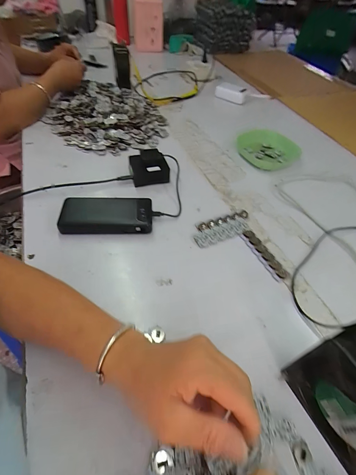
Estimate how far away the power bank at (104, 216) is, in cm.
44.8
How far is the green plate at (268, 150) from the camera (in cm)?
63.8
